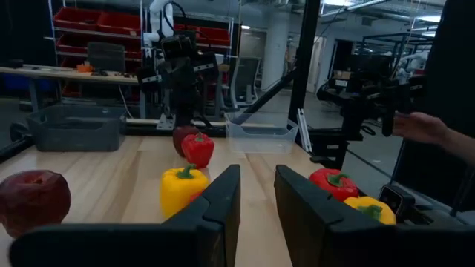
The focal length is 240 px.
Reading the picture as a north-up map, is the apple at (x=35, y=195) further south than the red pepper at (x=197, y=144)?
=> Yes.
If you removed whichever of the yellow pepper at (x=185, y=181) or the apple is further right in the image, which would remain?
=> The apple.
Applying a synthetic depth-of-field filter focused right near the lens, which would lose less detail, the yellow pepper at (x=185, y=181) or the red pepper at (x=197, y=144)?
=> The yellow pepper.
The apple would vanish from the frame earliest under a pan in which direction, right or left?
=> Right.
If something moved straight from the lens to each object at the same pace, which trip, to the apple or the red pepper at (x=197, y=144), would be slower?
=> The red pepper.
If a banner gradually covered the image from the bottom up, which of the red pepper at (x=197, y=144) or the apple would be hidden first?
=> The apple.
